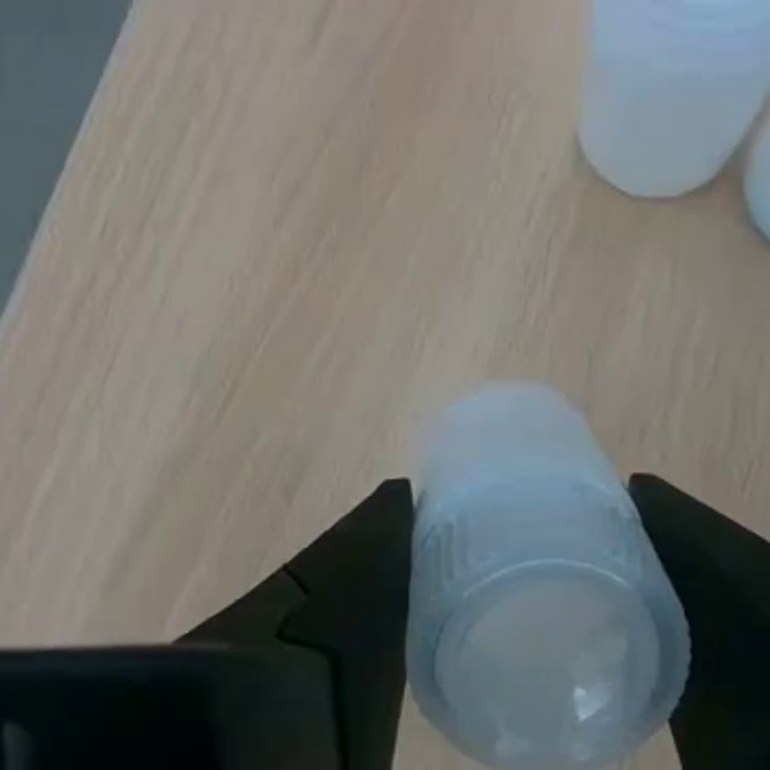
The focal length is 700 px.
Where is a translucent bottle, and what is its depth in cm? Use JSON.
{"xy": [535, 599], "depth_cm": 7.7}
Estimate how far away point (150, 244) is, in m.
0.150
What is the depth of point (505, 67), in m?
0.146
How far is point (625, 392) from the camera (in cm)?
13.5
